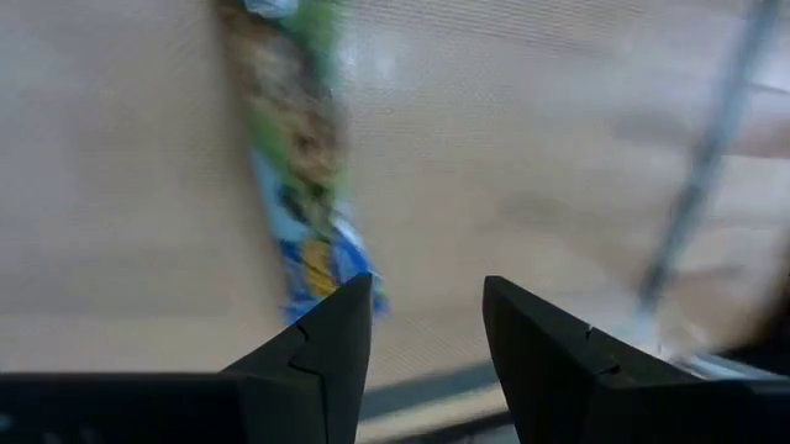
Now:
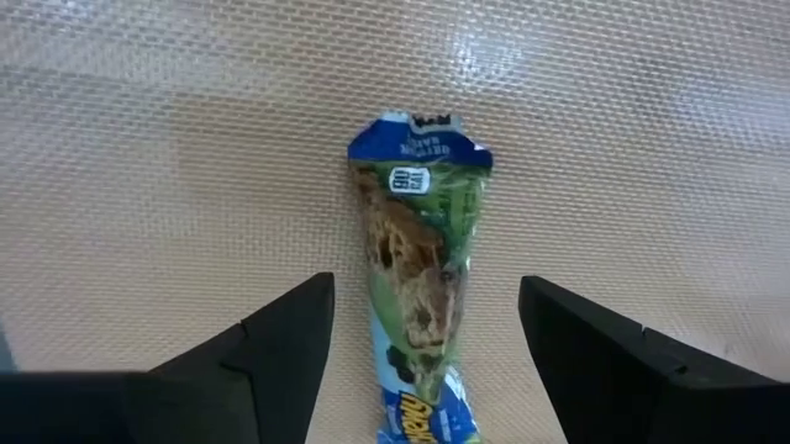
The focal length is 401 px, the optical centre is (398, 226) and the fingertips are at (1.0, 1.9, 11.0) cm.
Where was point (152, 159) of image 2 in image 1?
out of view
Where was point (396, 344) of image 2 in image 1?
[282, 180]
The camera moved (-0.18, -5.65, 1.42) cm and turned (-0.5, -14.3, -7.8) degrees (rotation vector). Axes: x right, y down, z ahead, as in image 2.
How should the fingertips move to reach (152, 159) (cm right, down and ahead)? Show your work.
Match in image 1: out of view, so can't triangulate
Depth ~ 12.4 cm
Right of the camera = (x - centre x) * depth / focal length = (152 - 398) * 12.4 / 401 = -7.6 cm
Down from the camera = (y - centre y) * depth / focal length = (159 - 226) * 12.4 / 401 = -2.1 cm
Offset = (right, down, depth) - fingertips = (-7.6, -2.1, 12.4) - (1.0, 1.9, 11.0) = (-8.6, -4.0, 1.4) cm
Would closing now pinch that exact spot? no
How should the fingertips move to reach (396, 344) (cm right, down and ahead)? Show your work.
Match in image 1: (282, 180)
Lens distortion: small
Corrected for the turn = (282, 180) rotated by (0.5, 14.3, 7.8) degrees = (392, 170)
Shift in y = 170 - 344 = -174 px
Pixels from centre = 170 - 226 = -56 px
Depth = (focal length * move down - pixels from centre * move ahead) / shift = (401 * (-5.65) - (-56) * 1.42) / (-174) = (-2265.65 - (-79.52)) / (-174) = -2186.13 / (-174) = 12.6 cm
Right of the camera = (x - centre x) * depth / focal length = (396 - 398) * 12.6 / 401 = -0.1 cm
Down from the camera = (y - centre y) * depth / focal length = (344 - 226) * 12.6 / 401 = 3.7 cm
Offset = (right, down, depth) - fingertips = (-0.1, 3.7, 12.6) - (1.0, 1.9, 11.0) = (-1.1, 1.8, 1.6) cm
Would closing now pinch that exact spot? no
